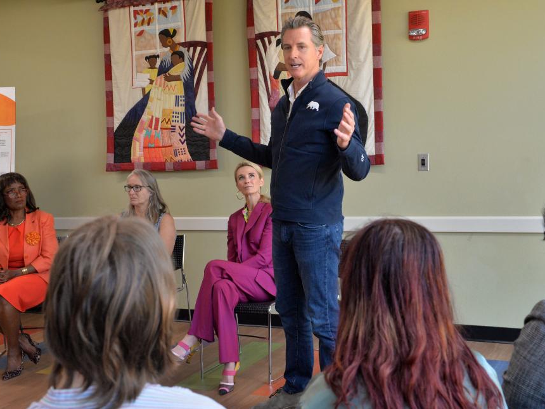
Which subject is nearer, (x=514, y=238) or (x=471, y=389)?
(x=471, y=389)

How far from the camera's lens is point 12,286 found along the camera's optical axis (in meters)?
3.77

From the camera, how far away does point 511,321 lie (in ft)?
12.7

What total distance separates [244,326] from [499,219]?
6.60 ft

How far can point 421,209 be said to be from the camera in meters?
4.02

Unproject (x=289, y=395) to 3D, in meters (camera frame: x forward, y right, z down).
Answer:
(2.75, 0.08, 0.88)

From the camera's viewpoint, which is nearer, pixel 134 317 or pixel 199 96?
pixel 134 317

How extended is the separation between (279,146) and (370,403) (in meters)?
1.70

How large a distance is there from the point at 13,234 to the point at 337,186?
8.45ft

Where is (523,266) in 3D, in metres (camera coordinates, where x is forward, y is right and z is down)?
(3.80, 1.59, 0.40)

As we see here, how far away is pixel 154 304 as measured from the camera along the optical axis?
0.91 metres

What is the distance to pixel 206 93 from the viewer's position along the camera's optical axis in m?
4.53

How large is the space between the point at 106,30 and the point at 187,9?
0.75 m

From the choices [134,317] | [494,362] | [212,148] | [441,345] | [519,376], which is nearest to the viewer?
[134,317]

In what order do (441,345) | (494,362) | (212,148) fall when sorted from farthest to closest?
(212,148) > (494,362) > (441,345)

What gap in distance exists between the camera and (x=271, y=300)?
3.39 metres

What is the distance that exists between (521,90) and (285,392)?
2.39m

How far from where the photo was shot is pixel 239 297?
3.33 meters

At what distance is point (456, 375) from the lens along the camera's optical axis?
1056 mm

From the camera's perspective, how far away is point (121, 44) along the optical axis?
4.77 meters

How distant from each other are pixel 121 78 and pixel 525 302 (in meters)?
3.41

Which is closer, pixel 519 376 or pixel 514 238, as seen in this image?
pixel 519 376

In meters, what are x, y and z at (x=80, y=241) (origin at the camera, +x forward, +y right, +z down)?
(0.91, -0.29, 0.06)
